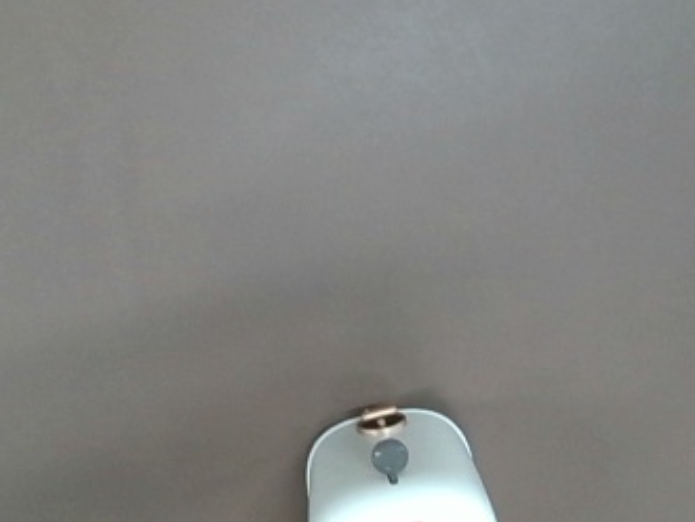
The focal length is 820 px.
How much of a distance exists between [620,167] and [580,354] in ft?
0.504

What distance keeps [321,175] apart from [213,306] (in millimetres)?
136

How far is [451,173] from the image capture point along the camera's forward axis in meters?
0.641

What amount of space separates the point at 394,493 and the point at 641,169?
12.59 inches

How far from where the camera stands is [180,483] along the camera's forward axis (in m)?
0.681

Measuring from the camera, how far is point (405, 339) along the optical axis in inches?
26.03

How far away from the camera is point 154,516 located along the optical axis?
27.01 inches

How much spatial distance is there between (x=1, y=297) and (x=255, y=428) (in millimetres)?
232

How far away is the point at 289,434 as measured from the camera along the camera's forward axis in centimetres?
67.4

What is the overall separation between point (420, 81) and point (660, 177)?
0.204 metres

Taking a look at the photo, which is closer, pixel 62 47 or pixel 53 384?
pixel 62 47

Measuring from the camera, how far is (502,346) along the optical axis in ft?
2.172

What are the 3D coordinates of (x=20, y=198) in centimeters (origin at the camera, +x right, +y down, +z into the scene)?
(-25.8, -4.9, 64.4)

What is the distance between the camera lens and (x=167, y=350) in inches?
26.10

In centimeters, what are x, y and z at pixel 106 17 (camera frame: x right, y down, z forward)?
(-18.3, -18.4, 62.4)

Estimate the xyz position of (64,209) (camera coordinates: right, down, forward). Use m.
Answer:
(-0.224, -0.040, 0.646)

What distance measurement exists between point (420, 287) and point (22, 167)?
12.89 inches

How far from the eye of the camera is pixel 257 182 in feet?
2.108

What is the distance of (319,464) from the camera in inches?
24.30
